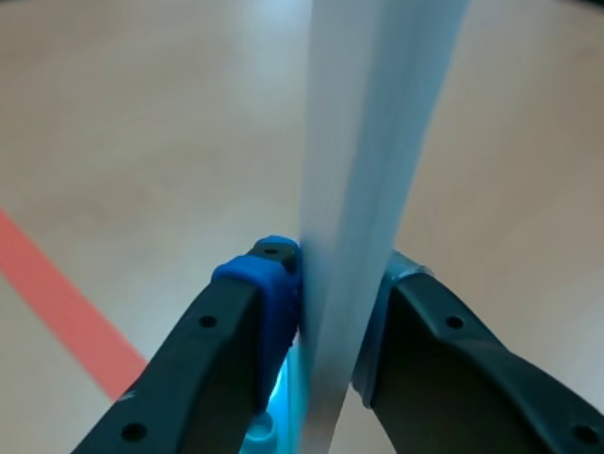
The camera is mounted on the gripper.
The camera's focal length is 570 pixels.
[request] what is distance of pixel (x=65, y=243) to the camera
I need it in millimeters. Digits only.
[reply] 267
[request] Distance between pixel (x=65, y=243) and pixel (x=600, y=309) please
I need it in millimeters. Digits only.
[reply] 258
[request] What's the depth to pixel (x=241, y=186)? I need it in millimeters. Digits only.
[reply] 315
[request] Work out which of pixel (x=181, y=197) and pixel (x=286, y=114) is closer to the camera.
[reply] pixel (x=181, y=197)
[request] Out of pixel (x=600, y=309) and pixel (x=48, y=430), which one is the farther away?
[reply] pixel (x=600, y=309)
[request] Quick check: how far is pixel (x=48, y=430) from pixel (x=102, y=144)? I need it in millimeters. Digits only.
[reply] 182
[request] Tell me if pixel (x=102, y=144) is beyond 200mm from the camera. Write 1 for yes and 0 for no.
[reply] 1
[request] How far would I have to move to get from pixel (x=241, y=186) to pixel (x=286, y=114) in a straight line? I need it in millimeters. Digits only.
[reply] 83
